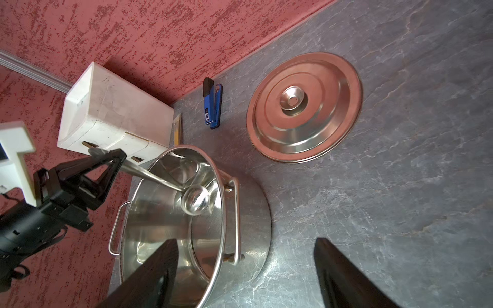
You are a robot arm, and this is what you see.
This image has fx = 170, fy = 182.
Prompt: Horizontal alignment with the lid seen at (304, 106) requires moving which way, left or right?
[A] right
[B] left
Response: A

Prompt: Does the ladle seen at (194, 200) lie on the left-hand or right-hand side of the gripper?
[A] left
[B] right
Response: A

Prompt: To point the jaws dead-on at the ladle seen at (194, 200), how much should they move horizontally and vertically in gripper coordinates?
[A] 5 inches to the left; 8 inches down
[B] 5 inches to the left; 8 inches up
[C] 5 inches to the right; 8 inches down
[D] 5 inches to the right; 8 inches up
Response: A

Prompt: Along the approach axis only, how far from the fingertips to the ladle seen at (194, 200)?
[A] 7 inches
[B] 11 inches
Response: B

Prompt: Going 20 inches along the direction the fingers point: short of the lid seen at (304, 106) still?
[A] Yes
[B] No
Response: B

